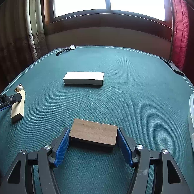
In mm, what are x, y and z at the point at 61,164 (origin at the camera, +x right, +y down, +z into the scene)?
(-46, 87, 90)

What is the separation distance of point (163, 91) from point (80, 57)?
11.85 inches

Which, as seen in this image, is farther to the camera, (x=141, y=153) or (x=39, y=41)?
(x=39, y=41)

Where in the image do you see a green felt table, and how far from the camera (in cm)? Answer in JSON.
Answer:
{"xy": [123, 83], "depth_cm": 20.3}

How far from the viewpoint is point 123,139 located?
88mm

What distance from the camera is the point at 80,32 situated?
57.6 centimetres

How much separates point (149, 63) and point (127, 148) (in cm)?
34.4

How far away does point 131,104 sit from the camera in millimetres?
159

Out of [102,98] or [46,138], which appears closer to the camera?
[46,138]

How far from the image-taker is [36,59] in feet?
2.115

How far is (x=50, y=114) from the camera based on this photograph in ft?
0.484

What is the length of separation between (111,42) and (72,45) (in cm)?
29.5

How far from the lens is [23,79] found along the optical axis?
0.859ft

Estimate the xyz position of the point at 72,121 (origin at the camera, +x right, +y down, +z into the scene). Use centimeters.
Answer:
(-3.8, 3.8, 13.8)

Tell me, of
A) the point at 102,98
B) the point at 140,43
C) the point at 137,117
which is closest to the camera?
the point at 137,117

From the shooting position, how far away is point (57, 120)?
5.49 inches

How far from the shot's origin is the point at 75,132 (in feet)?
0.347

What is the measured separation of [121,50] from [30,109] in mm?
444

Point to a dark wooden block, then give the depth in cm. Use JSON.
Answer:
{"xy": [93, 132], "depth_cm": 10.8}

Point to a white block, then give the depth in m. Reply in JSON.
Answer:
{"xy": [83, 78], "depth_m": 0.194}
